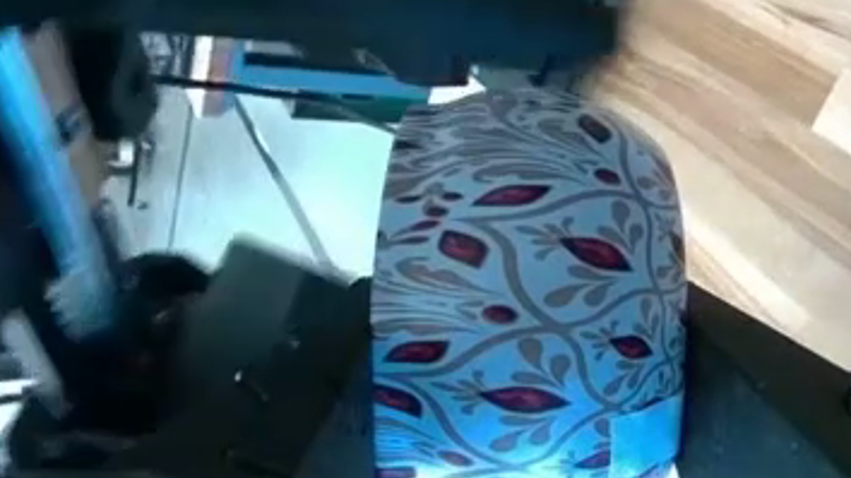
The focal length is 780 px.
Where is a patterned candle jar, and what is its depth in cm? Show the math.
Location: (530, 284)
Endpoints: (373, 318), (679, 318)
Apparent size = 679 - 373 = 306 px
Actual size ≈ 3.5 cm
Depth = focal length · actual size / apparent size = 780 · 3.5 / 306 = 8.9 cm
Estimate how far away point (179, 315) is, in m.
0.174
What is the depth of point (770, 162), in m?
0.465
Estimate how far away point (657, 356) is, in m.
0.088
